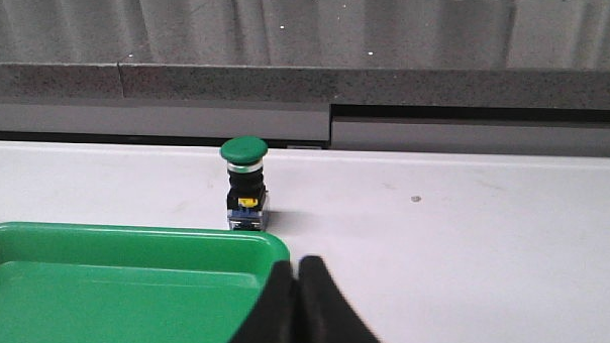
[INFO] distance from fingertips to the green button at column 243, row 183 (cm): 28
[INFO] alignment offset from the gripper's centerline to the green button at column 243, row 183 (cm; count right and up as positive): -4, -9
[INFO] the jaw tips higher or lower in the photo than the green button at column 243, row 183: lower
